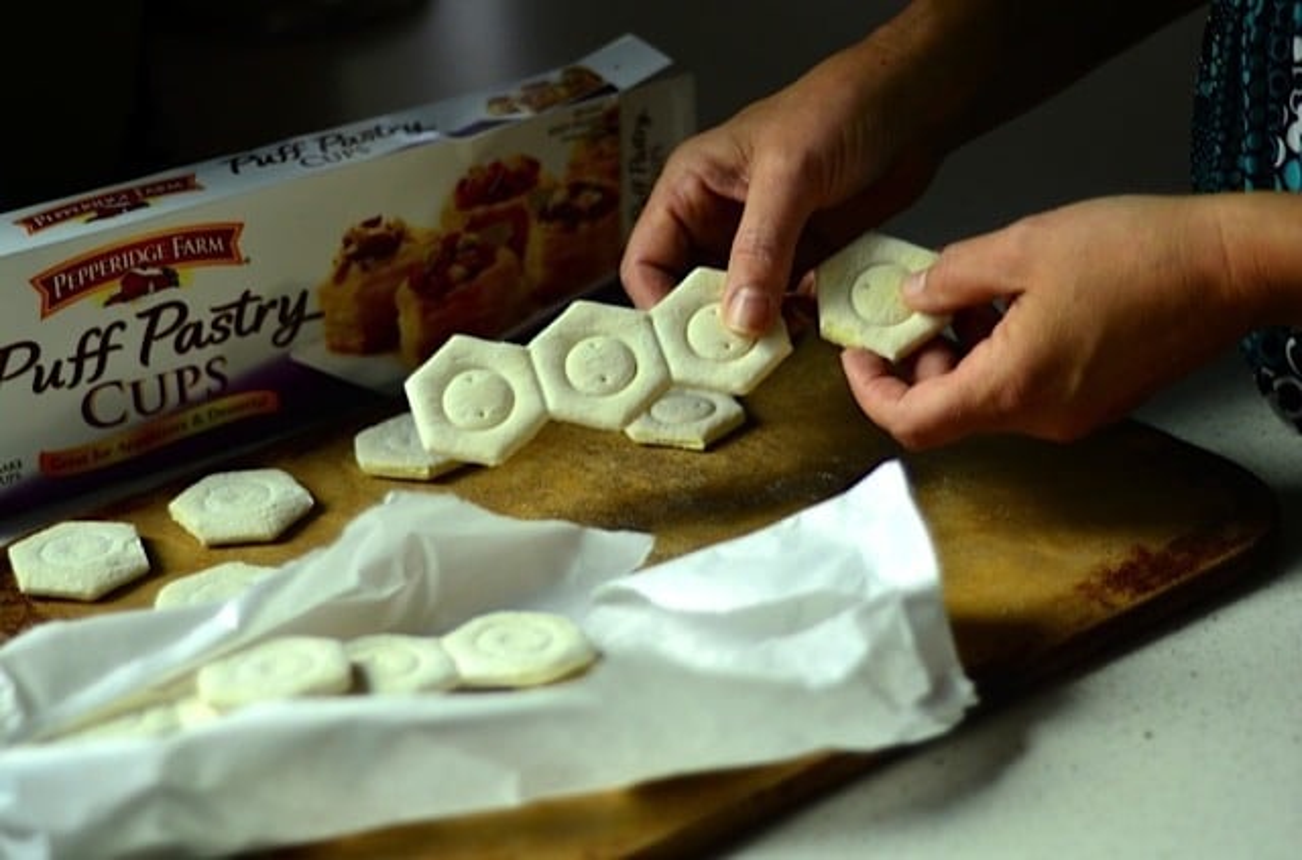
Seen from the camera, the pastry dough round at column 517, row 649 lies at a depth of 3.6 feet.
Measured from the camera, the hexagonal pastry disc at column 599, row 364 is 4.1 feet away.
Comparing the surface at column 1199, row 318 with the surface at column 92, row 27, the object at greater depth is the surface at column 92, row 27.
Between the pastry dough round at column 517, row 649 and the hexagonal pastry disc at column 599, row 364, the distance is 0.6 feet.
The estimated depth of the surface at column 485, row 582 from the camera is 3.9 feet.
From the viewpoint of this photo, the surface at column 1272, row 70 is 4.2 feet away.
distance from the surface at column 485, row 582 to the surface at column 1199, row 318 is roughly 1.0 feet
